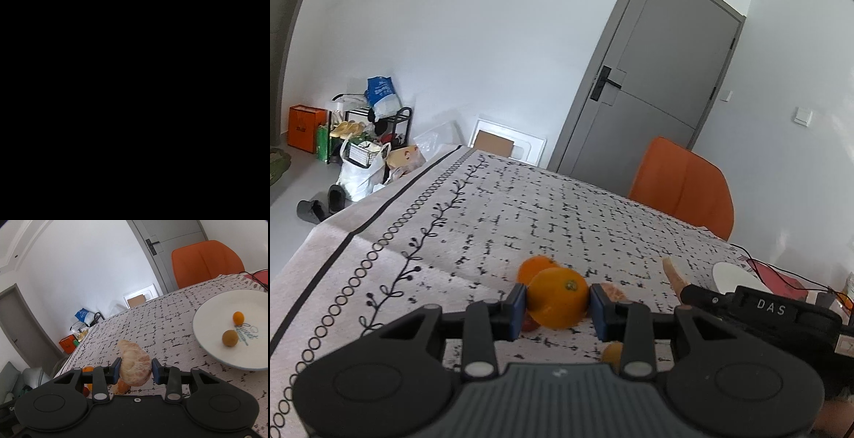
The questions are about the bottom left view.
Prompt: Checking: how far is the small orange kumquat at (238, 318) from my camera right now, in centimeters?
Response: 16.8 cm

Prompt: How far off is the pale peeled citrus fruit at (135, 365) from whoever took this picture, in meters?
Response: 0.116 m

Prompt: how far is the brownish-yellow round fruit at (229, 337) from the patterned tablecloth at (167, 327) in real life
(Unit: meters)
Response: 0.152 m

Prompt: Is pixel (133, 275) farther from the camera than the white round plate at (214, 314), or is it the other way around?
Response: pixel (133, 275)

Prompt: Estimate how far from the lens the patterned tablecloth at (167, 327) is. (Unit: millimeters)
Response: 283 mm

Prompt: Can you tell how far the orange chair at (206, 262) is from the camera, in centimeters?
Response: 59.0 cm

